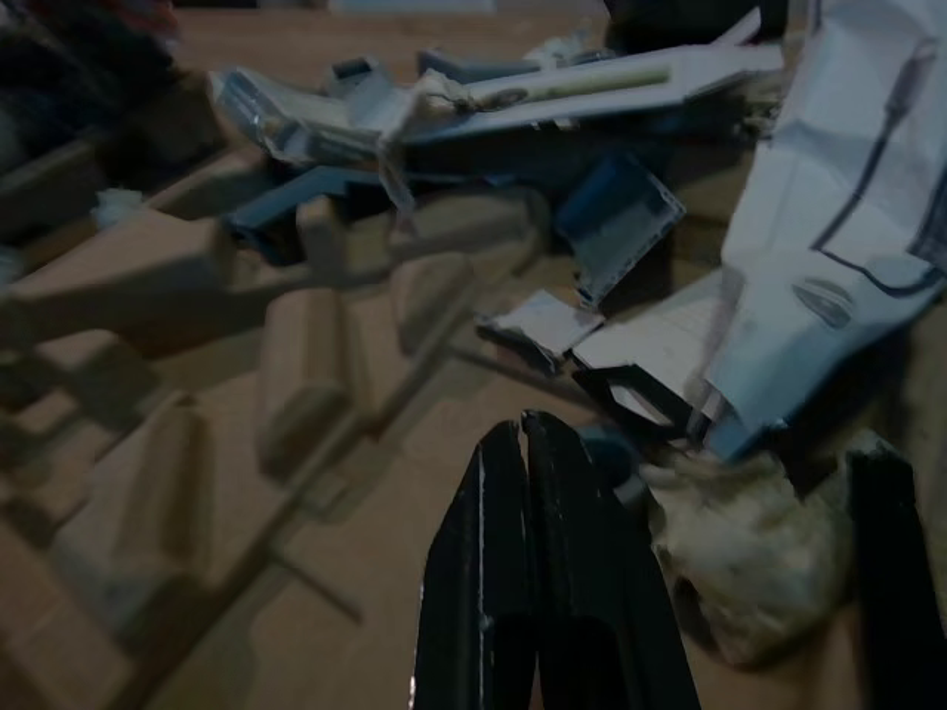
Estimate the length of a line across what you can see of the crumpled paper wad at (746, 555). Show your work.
Physical size ≈ 4.5 cm
Endpoints: (746, 462), (746, 666)
Size in the image = 666 - 462 = 204 px
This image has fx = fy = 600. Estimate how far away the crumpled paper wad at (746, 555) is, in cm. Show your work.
Distance = focal length * physical size / size in the image = 600 * 4.5 / 204 = 13.2 cm
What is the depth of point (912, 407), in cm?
14.5
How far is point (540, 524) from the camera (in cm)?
7.7
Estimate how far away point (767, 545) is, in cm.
12.1
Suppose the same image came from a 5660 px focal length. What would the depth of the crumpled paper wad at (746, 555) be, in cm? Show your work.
Distance = focal length * physical size / size in the image = 5660 * 4.5 / 204 = 124.9 cm
